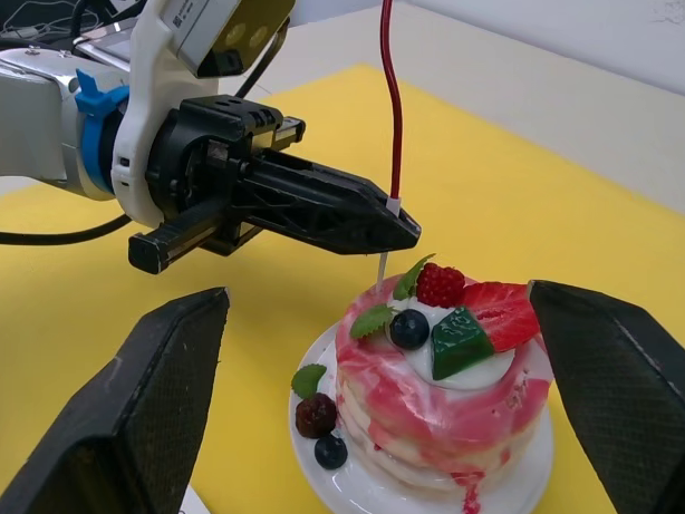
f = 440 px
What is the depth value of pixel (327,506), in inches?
roughly 7.2 in
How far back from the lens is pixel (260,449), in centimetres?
roughly 20.7 cm
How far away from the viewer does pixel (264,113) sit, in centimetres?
roughly 18.4 cm
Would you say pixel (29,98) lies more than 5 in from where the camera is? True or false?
true
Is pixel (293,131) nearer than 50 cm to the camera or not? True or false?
true
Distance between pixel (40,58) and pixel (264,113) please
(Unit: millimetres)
roughly 106 mm
